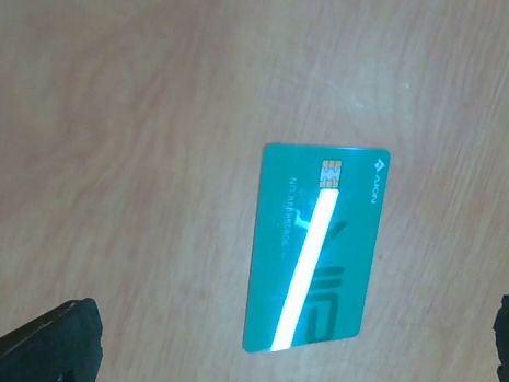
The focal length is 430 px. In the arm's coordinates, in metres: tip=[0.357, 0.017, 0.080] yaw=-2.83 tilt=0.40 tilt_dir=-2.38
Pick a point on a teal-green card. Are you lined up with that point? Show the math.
Teal-green card: at (321, 192)
Going straight down, the gripper lands at: (231, 215)
Gap right in the image: about 0.036 m
Gap up in the image: about 0.004 m
Image right, in the arm's axes = (cos(yaw), sin(yaw)) = (cos(-2.83), sin(-2.83)) = (-0.952, -0.307)
Image up, in the arm's axes = (-sin(yaw), cos(yaw)) = (0.307, -0.952)
Move = gap right * image right + gap up * image up = 0.036 * (-0.952, -0.307) + 0.004 * (0.307, -0.952) = (-0.033, -0.015) m
New position = tip + move = (0.357, 0.017) + (-0.033, -0.015) = (0.324, 0.002) m
Length of the move = sqrt((-0.033)^2 + (-0.015)^2) = 0.036 m
Lined up (within 0.02 m)? 0.036 >= 0.02, so no
